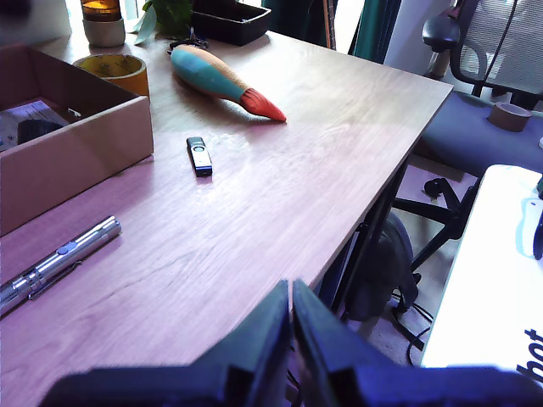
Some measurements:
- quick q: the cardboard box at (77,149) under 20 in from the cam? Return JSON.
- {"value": true}
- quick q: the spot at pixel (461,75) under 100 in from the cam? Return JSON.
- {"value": true}
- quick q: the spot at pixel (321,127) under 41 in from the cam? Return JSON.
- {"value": true}
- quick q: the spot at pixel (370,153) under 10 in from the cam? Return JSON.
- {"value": false}
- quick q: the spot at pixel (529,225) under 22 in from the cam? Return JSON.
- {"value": true}
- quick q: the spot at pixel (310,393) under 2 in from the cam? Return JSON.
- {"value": false}
